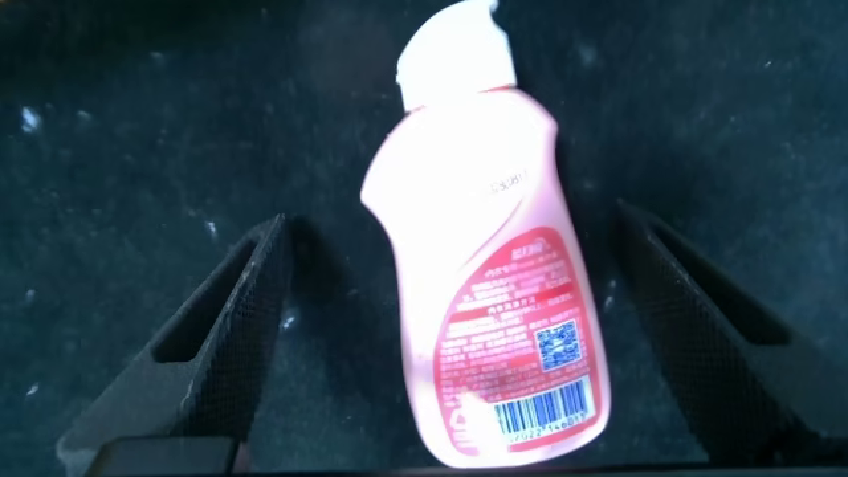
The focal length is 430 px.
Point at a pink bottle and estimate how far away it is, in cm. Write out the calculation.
Pixel: (505, 358)
Edge pixels: (395, 254), (569, 216)
Apparent size = sqrt((569 - 395)^2 + (254 - 216)^2) = 178 px
Actual size ≈ 4.4 cm
Depth = focal length * actual size / apparent size = 430 * 4.4 / 178 = 10.6 cm
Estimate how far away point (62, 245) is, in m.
0.126
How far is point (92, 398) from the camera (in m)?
0.132
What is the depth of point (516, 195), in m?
0.100
